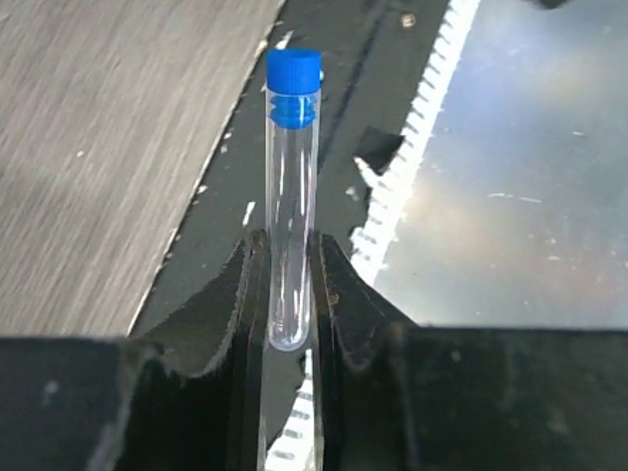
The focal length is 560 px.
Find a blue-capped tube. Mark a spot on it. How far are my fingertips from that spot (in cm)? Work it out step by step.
Where the fingertips would meet: at (288, 239), depth ~ 14.9 cm
Blue-capped tube: at (294, 69), depth ~ 12.5 cm
Forward = object depth - fingertip depth = 12.5 - 14.9 = -2.4 cm
Right of the fingertips ~ 0.2 cm
Down from the fingertips ~ -4.1 cm
Straight-line distance = sqrt(forward**2 + right**2 + down**2) = sqrt((-2.4)**2 + 0.2**2 + (-4.1)**2) = 4.8 cm
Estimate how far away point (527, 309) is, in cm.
42.1
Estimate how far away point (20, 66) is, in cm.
23.9
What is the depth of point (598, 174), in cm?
46.8
